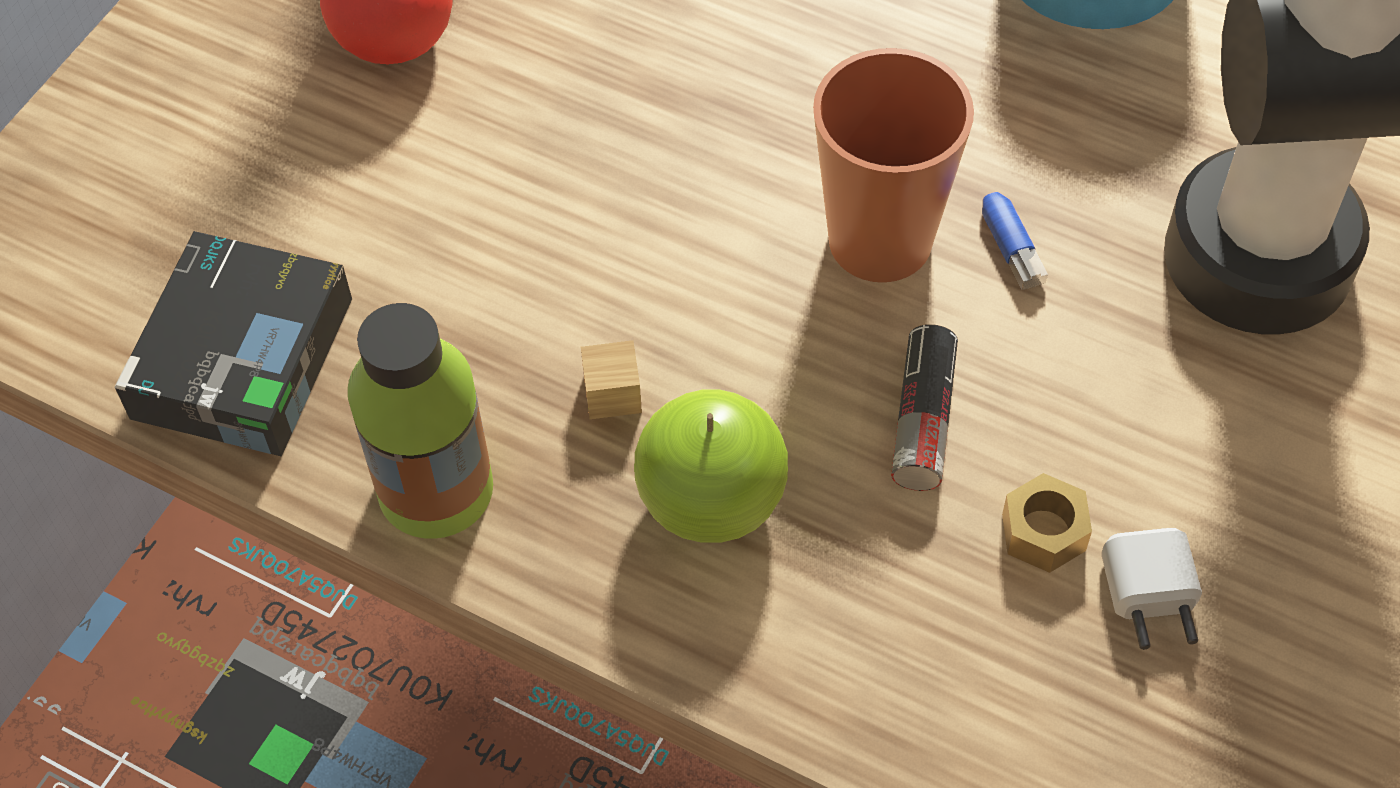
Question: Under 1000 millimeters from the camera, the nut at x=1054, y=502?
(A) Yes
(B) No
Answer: (A) Yes

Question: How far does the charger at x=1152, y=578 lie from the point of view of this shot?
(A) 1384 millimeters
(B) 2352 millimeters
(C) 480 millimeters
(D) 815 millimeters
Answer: (D) 815 millimeters

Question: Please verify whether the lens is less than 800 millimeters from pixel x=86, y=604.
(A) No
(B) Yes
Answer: (A) No

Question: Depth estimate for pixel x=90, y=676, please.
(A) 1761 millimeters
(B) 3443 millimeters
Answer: (A) 1761 millimeters

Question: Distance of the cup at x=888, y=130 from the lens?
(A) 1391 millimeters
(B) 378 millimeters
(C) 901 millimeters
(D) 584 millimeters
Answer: (C) 901 millimeters

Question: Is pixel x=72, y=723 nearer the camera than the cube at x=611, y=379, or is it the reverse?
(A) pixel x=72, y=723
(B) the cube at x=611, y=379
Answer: (B) the cube at x=611, y=379

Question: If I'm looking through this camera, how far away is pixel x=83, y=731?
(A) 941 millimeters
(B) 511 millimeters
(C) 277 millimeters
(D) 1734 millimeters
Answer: (D) 1734 millimeters

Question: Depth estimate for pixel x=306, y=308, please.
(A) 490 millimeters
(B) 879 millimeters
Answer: (B) 879 millimeters

